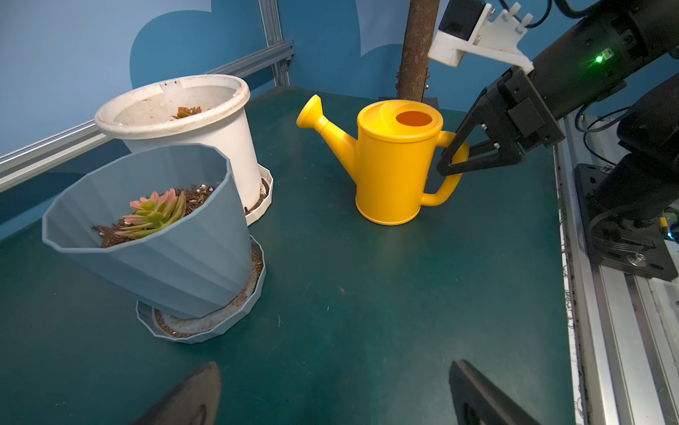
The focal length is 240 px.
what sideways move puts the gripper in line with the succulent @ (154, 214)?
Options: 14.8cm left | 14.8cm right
14.8cm left
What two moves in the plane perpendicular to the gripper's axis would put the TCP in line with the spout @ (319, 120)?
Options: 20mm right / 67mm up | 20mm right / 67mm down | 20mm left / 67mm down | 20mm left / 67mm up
20mm left / 67mm up
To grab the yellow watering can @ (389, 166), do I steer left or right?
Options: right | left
right
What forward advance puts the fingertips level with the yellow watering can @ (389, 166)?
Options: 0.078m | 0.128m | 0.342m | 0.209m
0.209m
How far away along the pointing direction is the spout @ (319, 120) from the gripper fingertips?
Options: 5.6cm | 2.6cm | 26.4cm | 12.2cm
26.4cm
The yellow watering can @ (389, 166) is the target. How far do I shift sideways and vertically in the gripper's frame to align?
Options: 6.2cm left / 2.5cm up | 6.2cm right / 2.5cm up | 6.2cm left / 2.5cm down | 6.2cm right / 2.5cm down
6.2cm right / 2.5cm up
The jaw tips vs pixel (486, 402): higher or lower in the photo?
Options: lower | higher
higher
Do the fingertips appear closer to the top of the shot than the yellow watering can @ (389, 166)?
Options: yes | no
no
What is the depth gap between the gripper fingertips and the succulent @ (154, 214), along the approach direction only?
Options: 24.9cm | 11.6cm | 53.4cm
11.6cm
